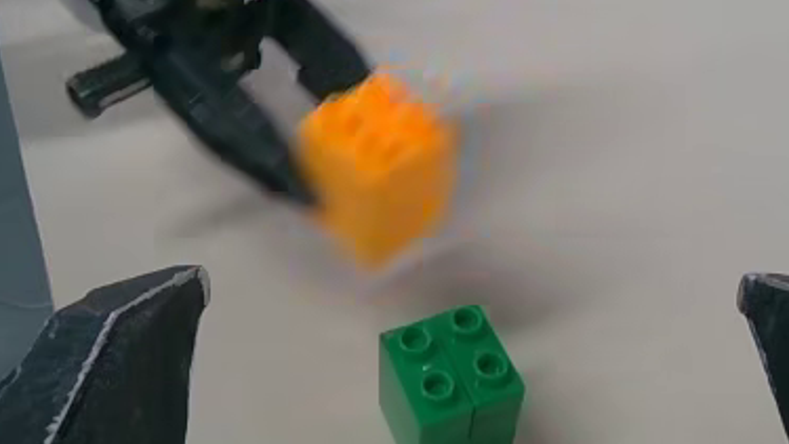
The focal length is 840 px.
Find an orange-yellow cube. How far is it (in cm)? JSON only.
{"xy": [375, 167], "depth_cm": 22.3}
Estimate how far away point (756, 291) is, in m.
0.094
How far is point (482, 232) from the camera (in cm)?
29.5
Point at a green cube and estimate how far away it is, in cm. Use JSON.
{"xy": [453, 390], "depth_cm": 21.5}
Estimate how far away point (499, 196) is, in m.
0.308
